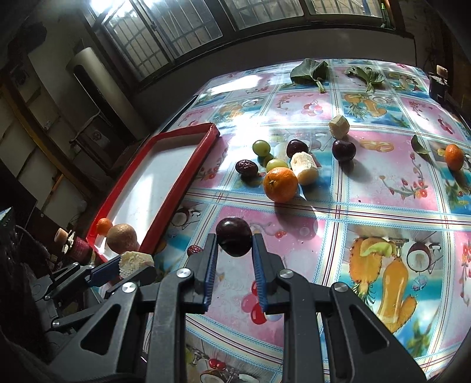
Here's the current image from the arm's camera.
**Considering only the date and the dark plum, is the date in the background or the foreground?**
the background

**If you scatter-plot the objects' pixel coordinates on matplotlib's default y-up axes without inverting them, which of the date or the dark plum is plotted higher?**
the dark plum

